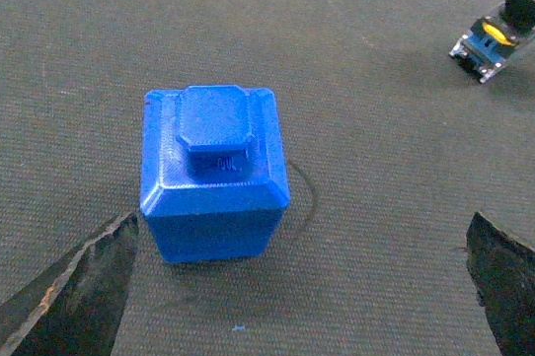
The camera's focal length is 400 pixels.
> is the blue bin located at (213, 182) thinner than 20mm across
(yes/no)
No
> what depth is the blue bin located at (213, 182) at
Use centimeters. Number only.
12.1
